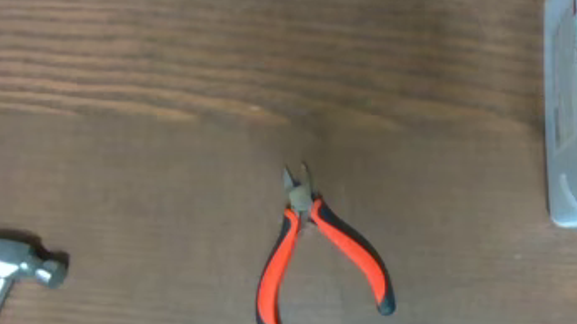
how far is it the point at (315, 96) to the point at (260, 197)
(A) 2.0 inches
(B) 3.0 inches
B
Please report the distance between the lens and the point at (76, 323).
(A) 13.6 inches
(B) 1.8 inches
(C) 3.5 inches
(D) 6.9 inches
A
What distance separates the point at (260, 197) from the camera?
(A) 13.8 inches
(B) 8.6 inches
A
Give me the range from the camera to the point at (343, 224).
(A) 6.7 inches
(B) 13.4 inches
B
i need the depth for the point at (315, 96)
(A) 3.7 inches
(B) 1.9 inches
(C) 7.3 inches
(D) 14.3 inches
D
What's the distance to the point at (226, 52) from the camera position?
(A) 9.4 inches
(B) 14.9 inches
B
